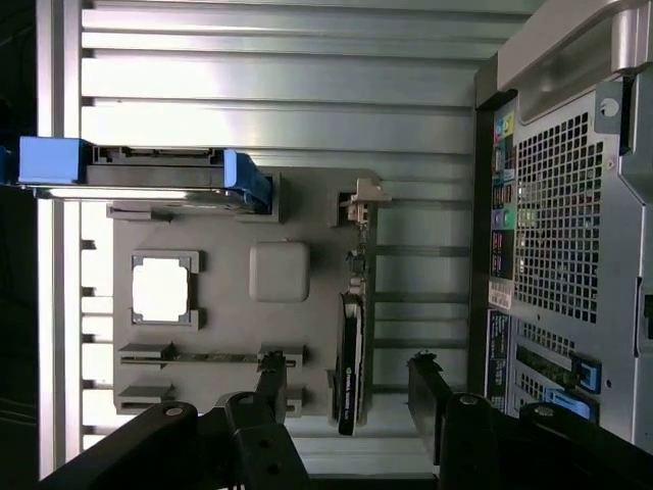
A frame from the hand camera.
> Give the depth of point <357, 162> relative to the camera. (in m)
0.339
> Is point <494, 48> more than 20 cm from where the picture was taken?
Yes
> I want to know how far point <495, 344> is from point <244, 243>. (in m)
0.223
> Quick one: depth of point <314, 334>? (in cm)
33.9
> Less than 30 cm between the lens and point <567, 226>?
Yes
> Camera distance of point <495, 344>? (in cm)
32.9
